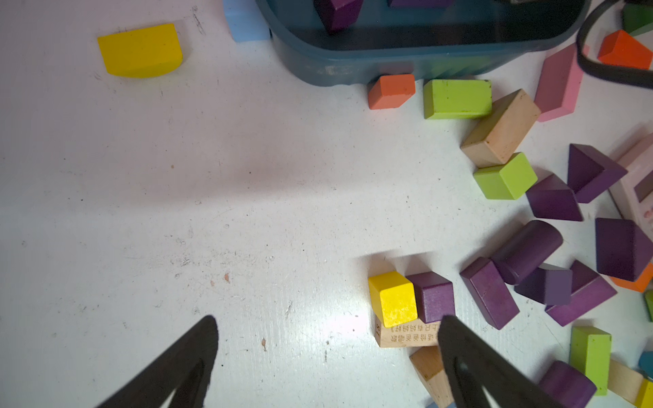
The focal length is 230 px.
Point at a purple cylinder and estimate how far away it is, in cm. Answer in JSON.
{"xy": [531, 245], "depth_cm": 20.7}
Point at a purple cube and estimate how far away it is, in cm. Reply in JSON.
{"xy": [434, 289], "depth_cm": 18.9}
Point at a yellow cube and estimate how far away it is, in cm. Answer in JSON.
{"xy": [391, 288], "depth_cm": 18.2}
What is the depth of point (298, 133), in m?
0.20
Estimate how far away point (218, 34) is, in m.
0.19
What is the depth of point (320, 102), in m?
0.20
